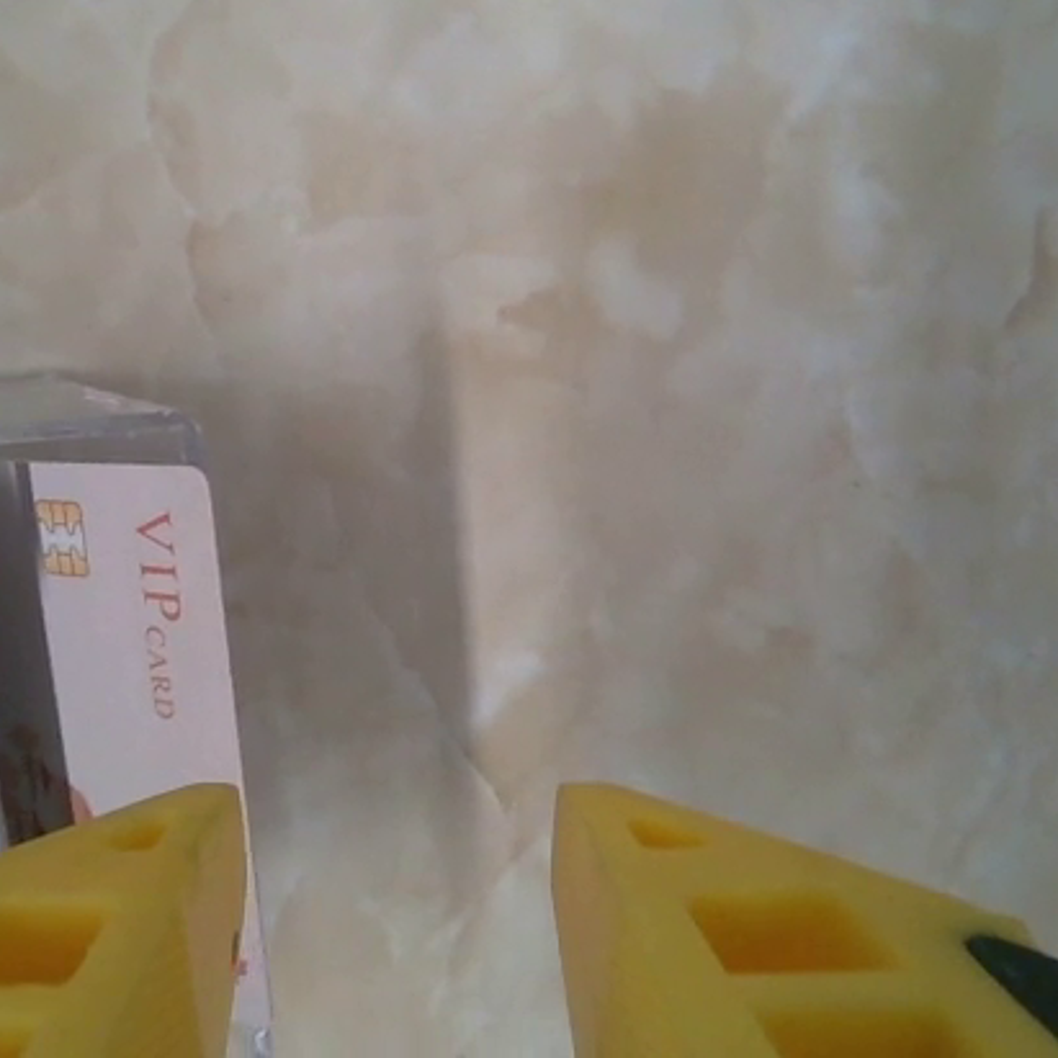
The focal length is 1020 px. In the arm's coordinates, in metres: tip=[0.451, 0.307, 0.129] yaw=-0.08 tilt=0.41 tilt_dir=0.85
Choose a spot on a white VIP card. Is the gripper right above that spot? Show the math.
White VIP card: pixel (124, 621)
Going straight down, the gripper lands at: (250, 559)
Offset right in the picture ≈ -0.024 m
Offset up in the picture ≈ 0.005 m, ignoring height (the point only appears below the landing spot because of the viewpoint)
Picture right, in the arm's axes = (cos(yaw), sin(yaw)) = (cos(-0.08), sin(-0.08)) = (0.997, -0.080)
Picture up, in the arm's axes = (-sin(yaw), cos(yaw)) = (0.080, 0.997)
Move = offset right · picture right + offset up · picture up = -0.024 · (0.997, -0.080) + 0.005 · (0.080, 0.997) = (-0.024, 0.007) m
Target = tip + move = (0.451, 0.307) + (-0.024, 0.007) = (0.427, 0.314) m
Distance to move = √((-0.024)² + 0.007²) = 0.025 m
Lined up (within 0.02 m)? 0.025 ≥ 0.02, so no
